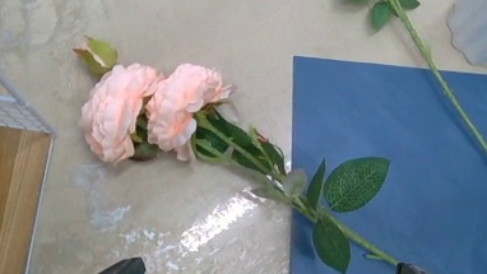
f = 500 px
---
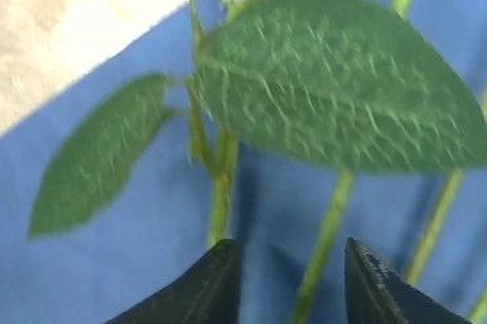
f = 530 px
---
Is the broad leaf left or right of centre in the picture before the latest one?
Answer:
right
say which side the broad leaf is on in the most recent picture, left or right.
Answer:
right
